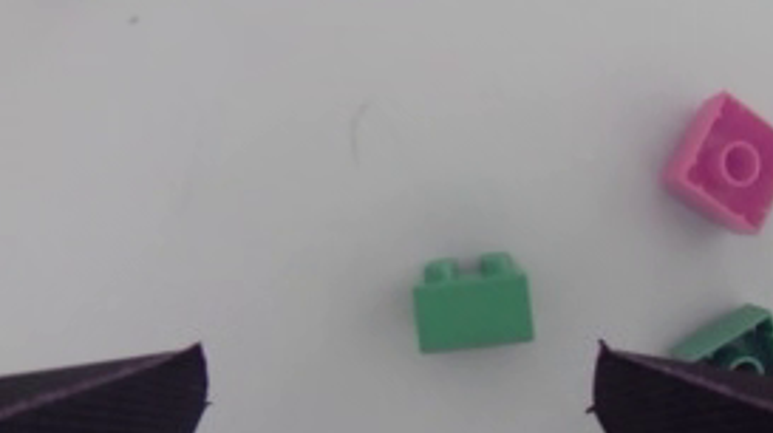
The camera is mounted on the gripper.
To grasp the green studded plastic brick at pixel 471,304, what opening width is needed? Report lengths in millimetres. 21 millimetres
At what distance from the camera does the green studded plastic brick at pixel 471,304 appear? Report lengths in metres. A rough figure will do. 0.17 metres
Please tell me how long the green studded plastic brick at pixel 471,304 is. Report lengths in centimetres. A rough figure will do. 3 centimetres
